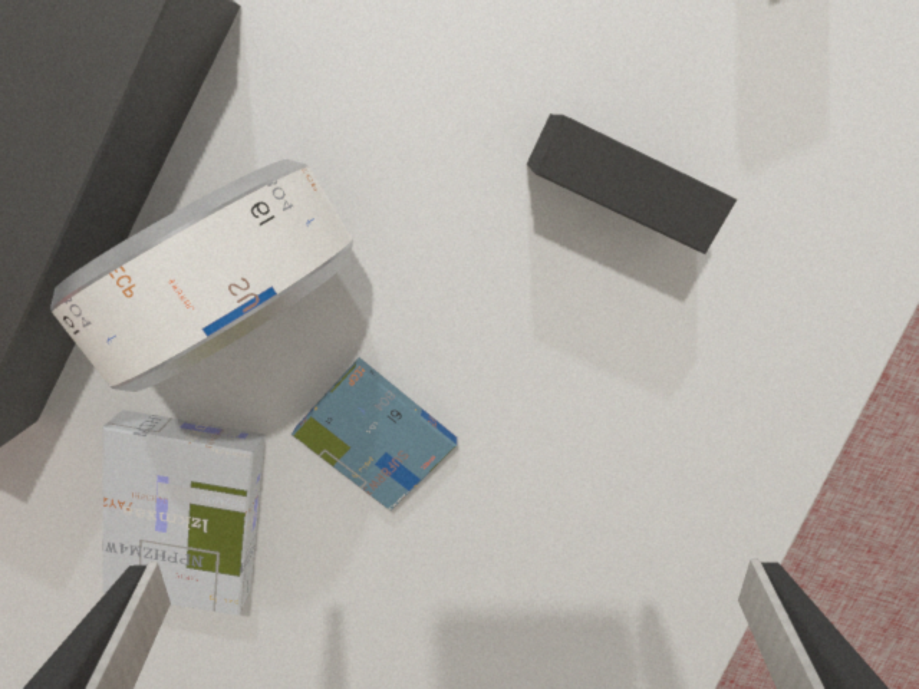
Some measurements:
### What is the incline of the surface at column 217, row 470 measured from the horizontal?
0 degrees.

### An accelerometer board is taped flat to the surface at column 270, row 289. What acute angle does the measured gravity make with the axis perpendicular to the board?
37 degrees.

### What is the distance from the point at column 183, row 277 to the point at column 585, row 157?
0.115 meters.

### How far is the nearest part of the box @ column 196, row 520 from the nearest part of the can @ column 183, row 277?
0.042 meters.

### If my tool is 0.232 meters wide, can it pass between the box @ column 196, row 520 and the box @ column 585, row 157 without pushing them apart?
No.

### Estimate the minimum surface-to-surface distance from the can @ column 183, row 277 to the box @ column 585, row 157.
0.059 meters.

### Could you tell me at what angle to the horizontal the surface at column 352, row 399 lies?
0 degrees.

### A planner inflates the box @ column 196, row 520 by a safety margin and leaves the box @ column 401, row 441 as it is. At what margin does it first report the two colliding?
0.013 meters.

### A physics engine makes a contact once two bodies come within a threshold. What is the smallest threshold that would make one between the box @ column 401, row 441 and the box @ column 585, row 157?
0.096 meters.

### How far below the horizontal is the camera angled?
71 degrees.

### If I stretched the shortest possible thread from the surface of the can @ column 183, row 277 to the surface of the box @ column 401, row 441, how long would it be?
0.038 meters.

